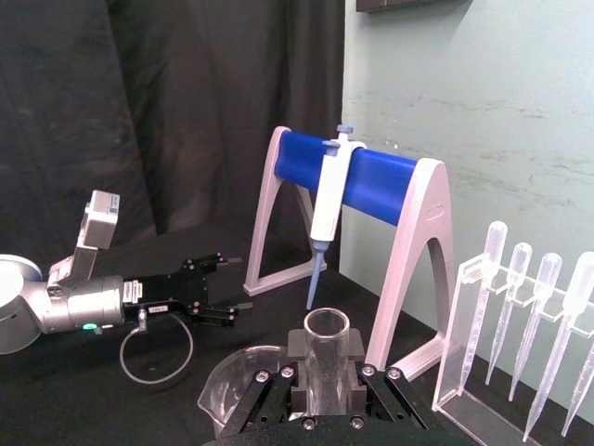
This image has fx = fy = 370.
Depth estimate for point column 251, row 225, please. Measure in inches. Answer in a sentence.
The distance between the lens and point column 251, row 225 is 35.8 inches.
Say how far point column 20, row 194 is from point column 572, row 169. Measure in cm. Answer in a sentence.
The vector from point column 20, row 194 to point column 572, row 169 has a length of 98.0 centimeters.
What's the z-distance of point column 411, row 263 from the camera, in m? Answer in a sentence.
Along the camera's viewing axis, point column 411, row 263 is 0.370 meters out.
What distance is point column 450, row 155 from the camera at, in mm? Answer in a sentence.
Relative to the camera, point column 450, row 155 sits at a depth of 767 millimeters.
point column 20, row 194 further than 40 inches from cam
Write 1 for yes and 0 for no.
0
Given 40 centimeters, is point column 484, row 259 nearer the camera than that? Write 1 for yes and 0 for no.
1
